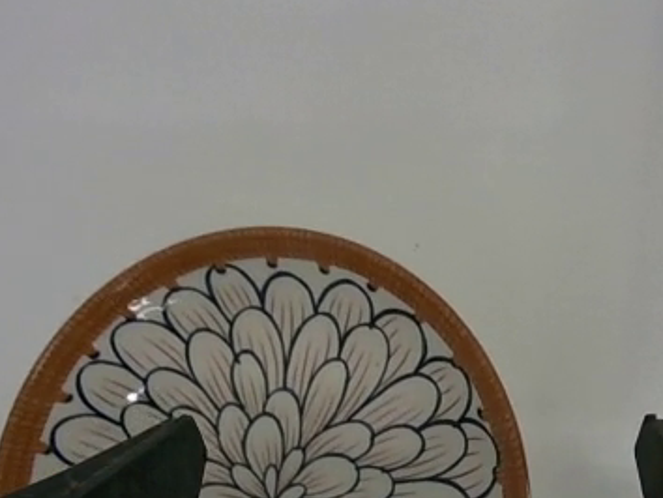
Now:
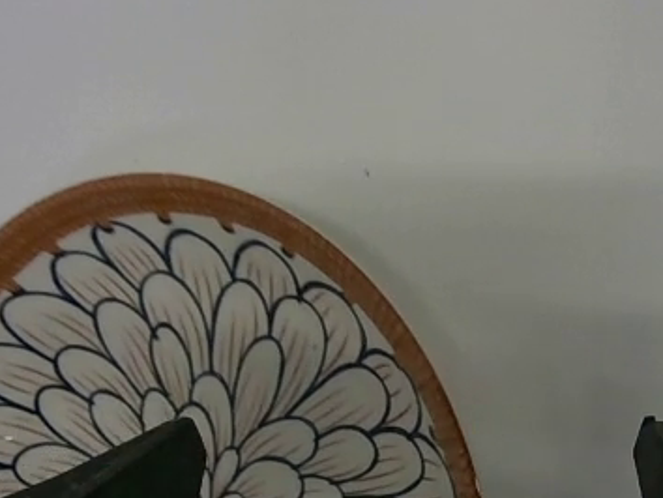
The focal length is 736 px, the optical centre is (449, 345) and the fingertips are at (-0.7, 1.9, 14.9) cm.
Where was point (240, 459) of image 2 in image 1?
[305, 457]
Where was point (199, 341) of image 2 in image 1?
[276, 364]
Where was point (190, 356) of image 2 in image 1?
[266, 376]
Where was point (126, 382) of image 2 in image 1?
[205, 399]
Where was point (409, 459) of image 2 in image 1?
[453, 443]
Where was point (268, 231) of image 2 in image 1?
[360, 270]
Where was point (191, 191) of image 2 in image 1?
[303, 240]
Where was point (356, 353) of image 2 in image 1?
[415, 364]
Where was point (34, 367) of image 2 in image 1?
[127, 384]
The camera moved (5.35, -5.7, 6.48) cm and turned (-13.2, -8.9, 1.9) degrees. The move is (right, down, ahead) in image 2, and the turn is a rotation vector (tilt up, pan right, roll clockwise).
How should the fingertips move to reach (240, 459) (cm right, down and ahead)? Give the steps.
Same point in image 1: (305, 457)
Lens distortion: small
With the camera's turn undone = (305, 457) rotated by (13.2, 8.9, -1.9) degrees = (423, 288)
Parallax in x = 423 − 240 = 183 px
Pixels from centre = 423 − 449 = -26 px
Depth = (focal length × move right − pixels from centre × move ahead) / parallax = (736 × 5.35 − (-26) × 6.48) / 183 = (3937.6 − (-168.48)) / 183 = 4106.08 / 183 = 22.4 cm
Right of the camera = (x − centre x) × depth / focal length = (240 − 449) × 22.4 / 736 = -6.4 cm
Down from the camera = (y − centre y) × depth / focal length = (459 − 345) × 22.4 / 736 = 3.5 cm
From the fingertips = (right, down, depth) − fingertips = (-6.4, 3.5, 22.4) − (-0.7, 1.9, 14.9) = (-5.7, 1.6, 7.5) cm
Is that point where the fingertips would close? no
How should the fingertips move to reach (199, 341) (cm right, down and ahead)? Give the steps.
Same point in image 1: (276, 364)
Lens distortion: small
With the camera's turn undone = (276, 364) rotated by (13.2, 8.9, -1.9) degrees = (389, 197)
Parallax in x = 389 − 199 = 190 px
Pixels from centre = 389 − 449 = -60 px
Depth = (focal length × move right − pixels from centre × move ahead) / parallax = (736 × 5.35 − (-60) × 6.48) / 190 = (3937.6 − (-388.8)) / 190 = 4326.4 / 190 = 22.8 cm
Right of the camera = (x − centre x) × depth / focal length = (199 − 449) × 22.8 / 736 = -7.7 cm
Down from the camera = (y − centre y) × depth / focal length = (341 − 345) × 22.8 / 736 = -0.1 cm
From the fingertips = (right, down, depth) − fingertips = (-7.7, -0.1, 22.8) − (-0.7, 1.9, 14.9) = (-7.0, -2.0, 7.9) cm
Is that point where the fingertips would close? no
